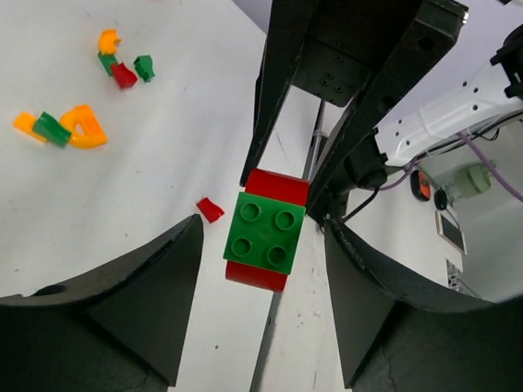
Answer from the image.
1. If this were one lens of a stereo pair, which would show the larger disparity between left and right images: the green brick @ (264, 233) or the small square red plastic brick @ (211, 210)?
The green brick.
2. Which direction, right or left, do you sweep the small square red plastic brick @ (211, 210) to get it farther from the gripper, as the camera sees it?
Left.
